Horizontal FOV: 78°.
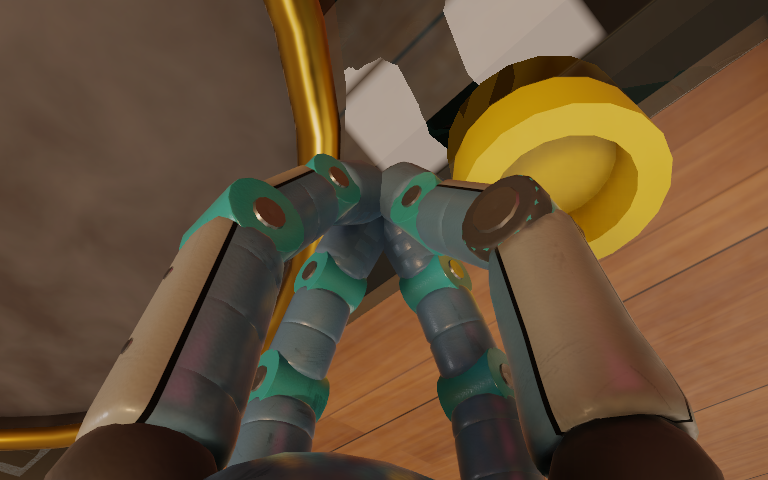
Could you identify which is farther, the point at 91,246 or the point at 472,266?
the point at 472,266

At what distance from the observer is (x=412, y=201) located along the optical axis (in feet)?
0.328

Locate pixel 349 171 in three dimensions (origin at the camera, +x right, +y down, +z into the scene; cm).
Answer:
(-0.8, -1.5, 10.7)

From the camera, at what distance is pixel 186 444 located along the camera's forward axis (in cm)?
4.7

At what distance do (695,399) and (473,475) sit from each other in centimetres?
134.9

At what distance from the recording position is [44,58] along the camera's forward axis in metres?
0.161

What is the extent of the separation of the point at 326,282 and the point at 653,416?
0.261ft

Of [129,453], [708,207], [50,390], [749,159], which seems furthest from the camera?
[708,207]

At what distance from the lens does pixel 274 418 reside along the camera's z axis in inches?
3.83

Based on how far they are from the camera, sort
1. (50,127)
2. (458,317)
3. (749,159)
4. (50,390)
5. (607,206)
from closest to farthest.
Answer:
(458,317), (50,127), (607,206), (50,390), (749,159)

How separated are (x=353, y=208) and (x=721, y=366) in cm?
126.9

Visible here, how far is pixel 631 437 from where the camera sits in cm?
4.4

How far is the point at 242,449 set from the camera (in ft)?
0.307

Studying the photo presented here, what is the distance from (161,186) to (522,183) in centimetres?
16.5

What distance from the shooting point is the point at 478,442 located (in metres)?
0.095

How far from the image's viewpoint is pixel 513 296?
63mm

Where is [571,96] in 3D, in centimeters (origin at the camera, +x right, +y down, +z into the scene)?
(6.4, -4.9, 16.3)

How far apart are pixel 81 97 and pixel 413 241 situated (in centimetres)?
13.6

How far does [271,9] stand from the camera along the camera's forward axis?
0.138 metres

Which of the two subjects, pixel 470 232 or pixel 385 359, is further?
pixel 385 359

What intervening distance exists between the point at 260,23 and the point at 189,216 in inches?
3.54

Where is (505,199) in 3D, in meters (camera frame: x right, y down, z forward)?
(0.019, -0.006, 0.075)
